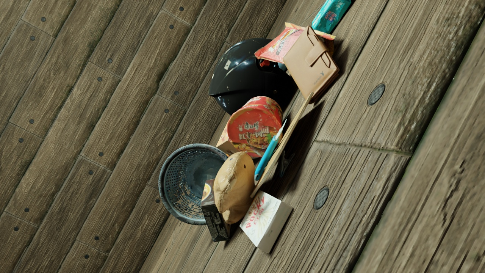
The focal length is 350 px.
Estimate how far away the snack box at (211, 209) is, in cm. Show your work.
Opposite edges: (206, 180), (226, 241)
Physical span ≈ 15.4 cm
Span in pixels = √((226 − 206)² + (241 − 180)²) = 64 px
Distance = focal length × physical span / span in pixels = 350 × 15.4 / 64 = 84.2 cm
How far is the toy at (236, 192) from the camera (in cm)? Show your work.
Opposite edges: (234, 153), (233, 223)
Physical span ≈ 14.6 cm
Span in pixels = √((234 − 233)² + (223 − 153)²) = 70 px
Distance = focal length × physical span / span in pixels = 350 × 14.6 / 70 = 73.0 cm
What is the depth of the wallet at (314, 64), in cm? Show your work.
Opposite edges: (308, 26), (311, 102)
Physical span ≈ 16.2 cm
Span in pixels = √((311 − 308)² + (102 − 26)²) = 76 px
Distance = focal length × physical span / span in pixels = 350 × 16.2 / 76 = 74.6 cm
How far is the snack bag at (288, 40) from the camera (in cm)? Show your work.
Opposite edges: (254, 54), (335, 36)
Physical span ≈ 20.5 cm
Span in pixels = √((335 − 254)² + (54 − 36)²) = 83 px
Distance = focal length × physical span / span in pixels = 350 × 20.5 / 83 = 86.4 cm
